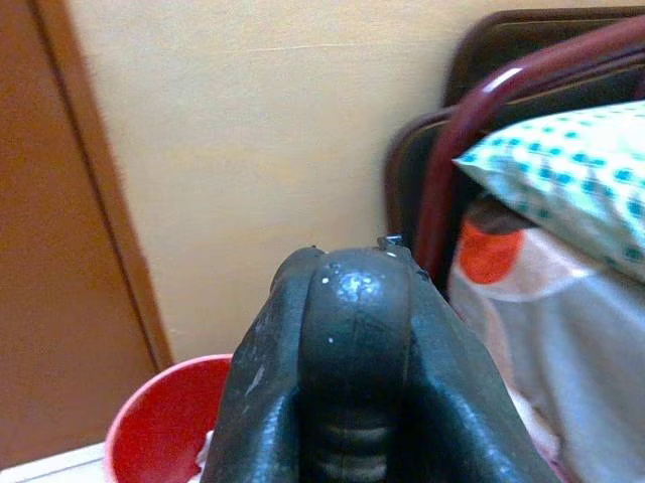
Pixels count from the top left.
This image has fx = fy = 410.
From where the picture was taken, pixel column 338, row 208 is about 28.4 inches away.
Measured in 3D, the distance from pixel column 183, row 19 to pixel column 513, row 127 is 17.3 inches.
As the crow flies, pixel column 338, row 208 to pixel column 382, row 381 is 26.2 inches.
Of pixel column 167, row 377 and pixel column 382, row 381, the camera is farther from pixel column 167, row 377.
The camera sees pixel column 117, row 112 at a depth of 21.7 inches.
The distance from the camera to pixel column 183, row 19 is 20.4 inches.
Seen from the camera, pixel column 513, row 127 lies at a depth of 20.9 inches.
Pixel column 231, row 84 is at a depth of 22.5 inches.
